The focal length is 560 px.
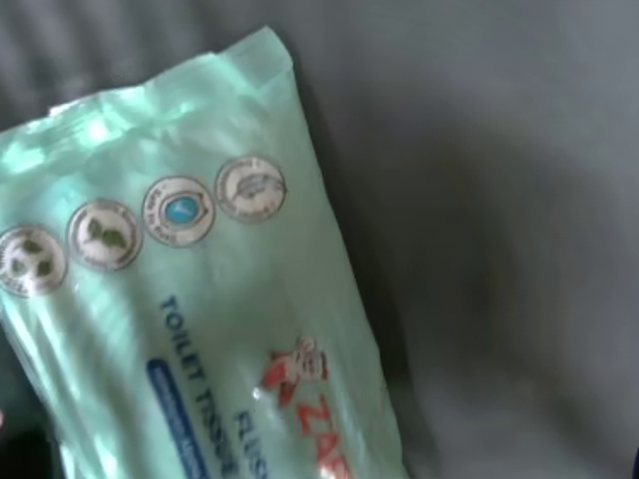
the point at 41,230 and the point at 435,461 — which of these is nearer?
the point at 41,230

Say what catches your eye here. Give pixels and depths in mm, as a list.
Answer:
- mint-green wipes packet [179, 326]: 121 mm

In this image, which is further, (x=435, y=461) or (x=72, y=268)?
(x=435, y=461)

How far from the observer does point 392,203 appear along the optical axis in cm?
13.8

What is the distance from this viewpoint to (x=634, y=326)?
5.37 inches

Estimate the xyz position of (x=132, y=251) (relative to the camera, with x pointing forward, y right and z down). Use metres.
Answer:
(0.121, -0.040, 0.003)

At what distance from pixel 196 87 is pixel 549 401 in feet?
0.386

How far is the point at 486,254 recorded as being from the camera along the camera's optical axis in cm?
13.8

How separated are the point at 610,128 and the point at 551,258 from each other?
0.033 metres

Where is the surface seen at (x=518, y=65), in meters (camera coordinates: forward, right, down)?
(0.128, 0.046, -0.040)

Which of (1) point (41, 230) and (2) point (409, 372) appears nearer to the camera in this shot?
(1) point (41, 230)

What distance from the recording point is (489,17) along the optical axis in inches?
5.00

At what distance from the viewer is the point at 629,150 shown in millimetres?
129

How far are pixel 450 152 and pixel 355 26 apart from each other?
3.7 centimetres

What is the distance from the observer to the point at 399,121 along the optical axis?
0.439 feet

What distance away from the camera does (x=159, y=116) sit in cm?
12.7

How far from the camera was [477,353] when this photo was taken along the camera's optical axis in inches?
5.59

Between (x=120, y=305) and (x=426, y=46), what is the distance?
3.57 inches
